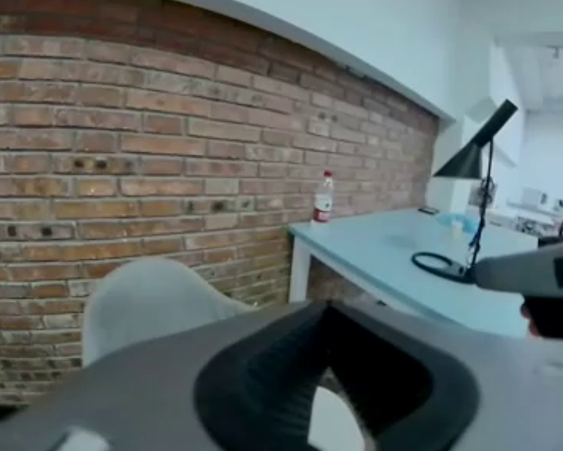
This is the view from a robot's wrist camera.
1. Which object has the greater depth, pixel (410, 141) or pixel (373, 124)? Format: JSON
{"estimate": "pixel (410, 141)"}
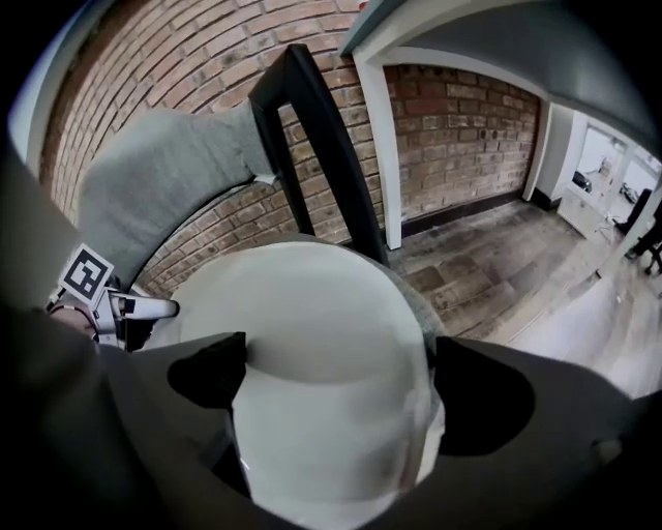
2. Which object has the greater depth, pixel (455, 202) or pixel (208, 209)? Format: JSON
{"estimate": "pixel (455, 202)"}
